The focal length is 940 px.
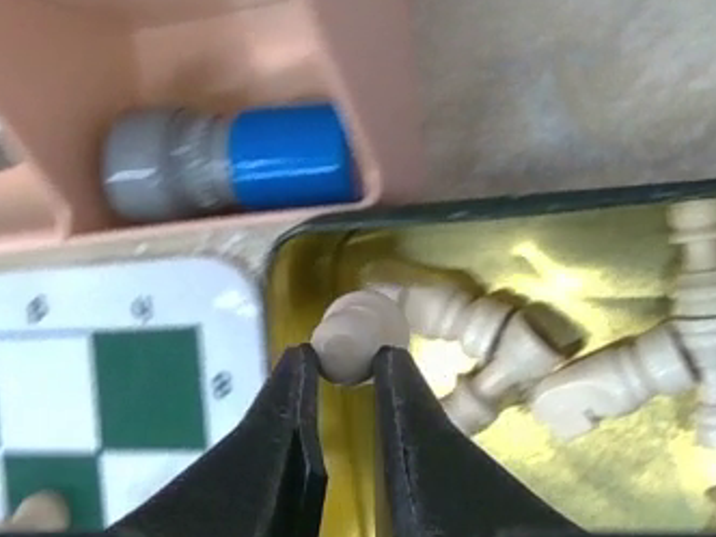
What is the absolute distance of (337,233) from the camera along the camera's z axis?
219 millimetres

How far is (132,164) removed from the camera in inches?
9.33

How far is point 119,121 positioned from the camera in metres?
0.240

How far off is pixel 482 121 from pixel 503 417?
0.077 metres

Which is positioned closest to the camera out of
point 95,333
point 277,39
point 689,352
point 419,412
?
point 419,412

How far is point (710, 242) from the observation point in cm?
21.3

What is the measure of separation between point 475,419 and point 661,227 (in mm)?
65

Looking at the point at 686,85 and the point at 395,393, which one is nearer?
the point at 395,393

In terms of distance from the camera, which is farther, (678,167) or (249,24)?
(249,24)

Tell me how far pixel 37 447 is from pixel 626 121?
199 mm

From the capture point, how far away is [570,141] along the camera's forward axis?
0.236 m

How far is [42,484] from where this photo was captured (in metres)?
0.291

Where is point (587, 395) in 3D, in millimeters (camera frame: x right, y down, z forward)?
(54, 30, 221)

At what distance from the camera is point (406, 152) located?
0.233 meters

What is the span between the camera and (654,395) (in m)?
0.217

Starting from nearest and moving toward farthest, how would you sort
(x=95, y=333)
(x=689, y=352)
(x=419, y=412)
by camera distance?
1. (x=419, y=412)
2. (x=689, y=352)
3. (x=95, y=333)

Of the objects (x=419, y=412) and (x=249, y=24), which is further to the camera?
(x=249, y=24)

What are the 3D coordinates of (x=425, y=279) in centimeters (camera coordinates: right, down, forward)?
(1.7, 0.3, 23.7)

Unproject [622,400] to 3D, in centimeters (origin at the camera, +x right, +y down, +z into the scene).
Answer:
(6.2, 3.1, 21.8)

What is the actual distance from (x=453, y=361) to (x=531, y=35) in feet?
0.280

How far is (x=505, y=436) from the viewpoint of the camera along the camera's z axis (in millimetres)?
243

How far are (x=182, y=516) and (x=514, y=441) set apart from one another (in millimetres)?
171

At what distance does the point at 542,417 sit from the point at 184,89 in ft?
0.439
